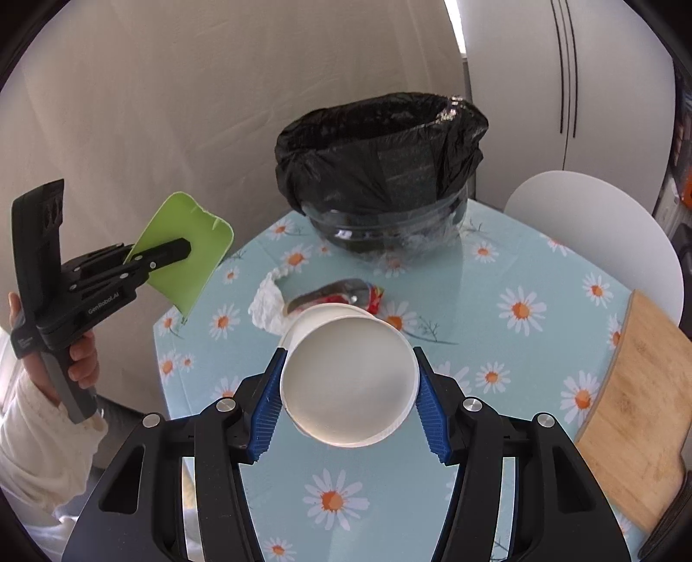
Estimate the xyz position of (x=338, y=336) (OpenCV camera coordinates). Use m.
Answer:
(-0.002, 0.019, 0.101)

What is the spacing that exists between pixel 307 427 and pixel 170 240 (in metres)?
0.181

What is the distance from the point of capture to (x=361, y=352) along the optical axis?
9.9 centimetres

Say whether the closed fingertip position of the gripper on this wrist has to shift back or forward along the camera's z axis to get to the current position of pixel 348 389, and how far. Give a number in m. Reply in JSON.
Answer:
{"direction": "back", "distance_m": 0.034}

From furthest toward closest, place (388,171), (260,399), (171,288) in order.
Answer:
(388,171), (171,288), (260,399)

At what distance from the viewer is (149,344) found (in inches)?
24.94

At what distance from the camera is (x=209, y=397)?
0.991 feet

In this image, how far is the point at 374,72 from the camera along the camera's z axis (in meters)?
0.631

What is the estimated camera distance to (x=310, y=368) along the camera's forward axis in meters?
0.099

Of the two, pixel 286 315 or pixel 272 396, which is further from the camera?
pixel 286 315

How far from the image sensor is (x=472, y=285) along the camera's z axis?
30.0 cm

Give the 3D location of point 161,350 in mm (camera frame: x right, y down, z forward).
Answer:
(-328, 113, 386)

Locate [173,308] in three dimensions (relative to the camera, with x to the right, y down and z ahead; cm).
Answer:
(-33.8, 4.2, 44.6)

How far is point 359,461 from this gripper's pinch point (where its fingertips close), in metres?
0.156

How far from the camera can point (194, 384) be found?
1.056 ft

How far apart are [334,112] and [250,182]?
0.358 m

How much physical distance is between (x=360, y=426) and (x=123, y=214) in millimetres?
670

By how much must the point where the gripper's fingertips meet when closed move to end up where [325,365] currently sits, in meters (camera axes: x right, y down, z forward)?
(-0.009, -0.006, -0.030)

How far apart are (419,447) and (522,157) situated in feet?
4.339

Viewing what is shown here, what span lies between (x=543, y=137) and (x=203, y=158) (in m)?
1.285

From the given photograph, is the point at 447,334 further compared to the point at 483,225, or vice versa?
the point at 483,225

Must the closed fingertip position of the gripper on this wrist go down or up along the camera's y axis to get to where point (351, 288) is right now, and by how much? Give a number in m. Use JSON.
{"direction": "up", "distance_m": 0.035}

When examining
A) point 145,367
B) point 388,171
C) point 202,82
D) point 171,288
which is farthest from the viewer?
point 145,367

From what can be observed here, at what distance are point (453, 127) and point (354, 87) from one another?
63.3 centimetres

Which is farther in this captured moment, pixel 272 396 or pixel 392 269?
pixel 392 269

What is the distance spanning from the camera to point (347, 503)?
18.9 cm

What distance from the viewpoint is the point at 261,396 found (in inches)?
3.21
